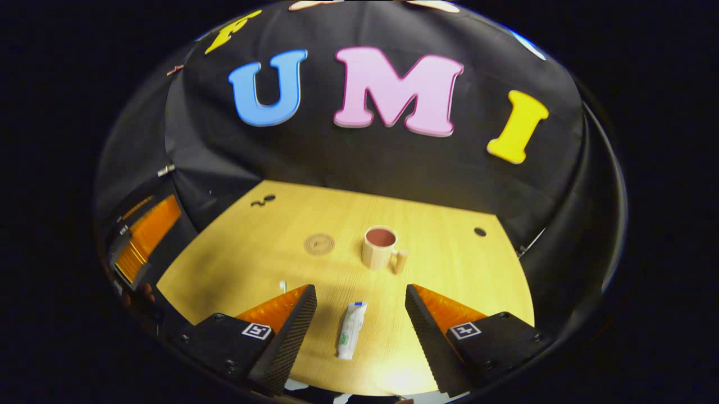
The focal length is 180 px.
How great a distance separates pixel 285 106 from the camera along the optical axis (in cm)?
46.1

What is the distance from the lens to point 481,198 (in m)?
0.595

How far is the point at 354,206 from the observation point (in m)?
0.658

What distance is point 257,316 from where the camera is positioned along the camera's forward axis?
0.262 ft

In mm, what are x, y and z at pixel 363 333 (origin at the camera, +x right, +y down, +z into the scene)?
(6, 287, 276)

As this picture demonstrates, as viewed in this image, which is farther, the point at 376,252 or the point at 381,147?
the point at 381,147

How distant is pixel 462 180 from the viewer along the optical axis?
0.564 meters

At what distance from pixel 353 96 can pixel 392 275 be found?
1.822ft

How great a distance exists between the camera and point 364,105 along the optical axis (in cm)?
44.0

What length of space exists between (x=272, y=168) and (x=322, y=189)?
0.251 metres

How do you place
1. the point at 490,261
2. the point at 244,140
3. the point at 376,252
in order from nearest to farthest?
1. the point at 376,252
2. the point at 490,261
3. the point at 244,140

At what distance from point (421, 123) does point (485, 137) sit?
8.63 inches

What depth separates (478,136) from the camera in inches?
17.07

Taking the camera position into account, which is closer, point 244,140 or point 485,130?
point 485,130

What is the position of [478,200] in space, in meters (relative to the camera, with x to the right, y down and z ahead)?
(0.467, -0.028, 0.607)

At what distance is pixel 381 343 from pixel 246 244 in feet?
1.583

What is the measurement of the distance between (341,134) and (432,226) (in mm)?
454

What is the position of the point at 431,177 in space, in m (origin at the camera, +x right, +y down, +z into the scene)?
(0.248, -0.117, 0.587)

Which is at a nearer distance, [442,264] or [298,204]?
[442,264]

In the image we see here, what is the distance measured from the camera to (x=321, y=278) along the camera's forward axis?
39.6cm

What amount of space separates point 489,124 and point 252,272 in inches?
33.04

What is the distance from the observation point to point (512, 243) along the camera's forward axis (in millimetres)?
489

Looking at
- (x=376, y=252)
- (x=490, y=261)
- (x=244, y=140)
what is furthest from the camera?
(x=244, y=140)
